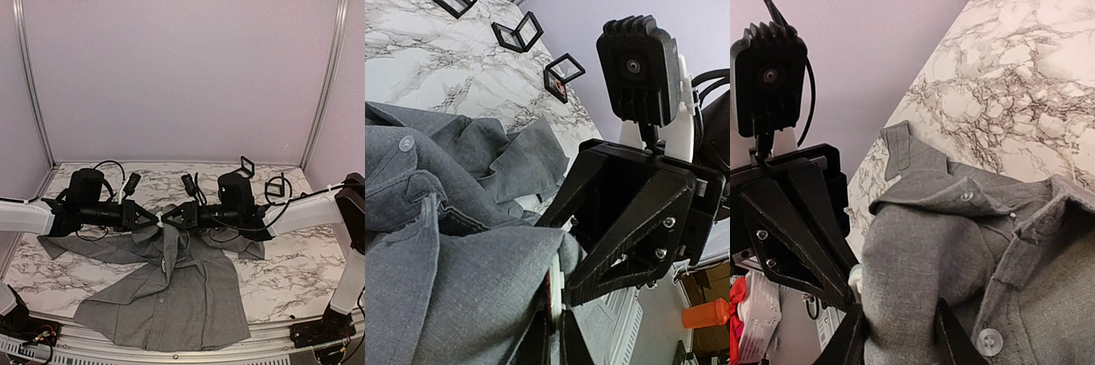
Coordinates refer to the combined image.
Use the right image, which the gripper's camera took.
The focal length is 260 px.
<question>Does the white brooch at [854, 274] appear closer to the camera than the spot at [902, 104] in this picture? (yes/no)</question>
<answer>Yes</answer>
<question>What's the spatial distance between the spot at [902, 104] and the spot at [752, 12]? Roughly is fine.</question>
<answer>41 cm</answer>
<question>the depth at the shirt at [921, 266]? Roughly is fine.</question>
<answer>9 cm</answer>
